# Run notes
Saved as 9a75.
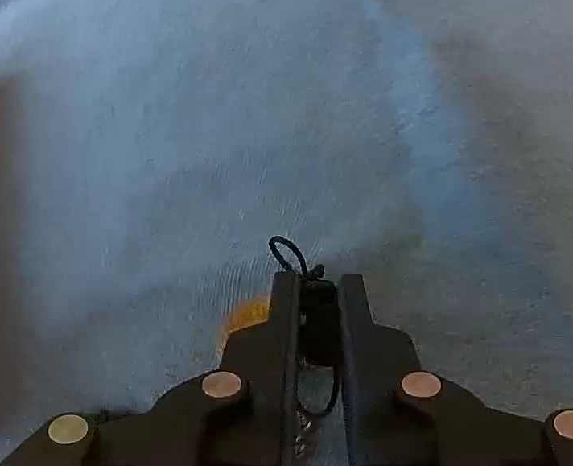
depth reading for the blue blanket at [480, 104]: 15 centimetres
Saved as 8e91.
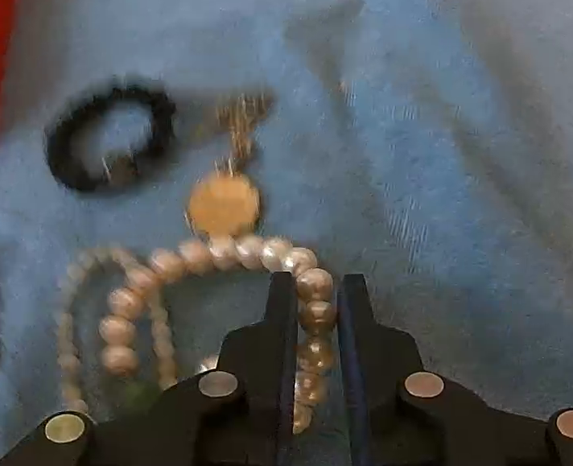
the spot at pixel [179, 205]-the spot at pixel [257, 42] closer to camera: The spot at pixel [179, 205]
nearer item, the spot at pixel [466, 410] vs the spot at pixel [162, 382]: The spot at pixel [466, 410]
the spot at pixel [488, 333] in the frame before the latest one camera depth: 12 centimetres
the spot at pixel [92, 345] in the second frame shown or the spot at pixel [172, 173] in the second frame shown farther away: The spot at pixel [172, 173] in the second frame shown
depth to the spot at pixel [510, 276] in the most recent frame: 13 centimetres
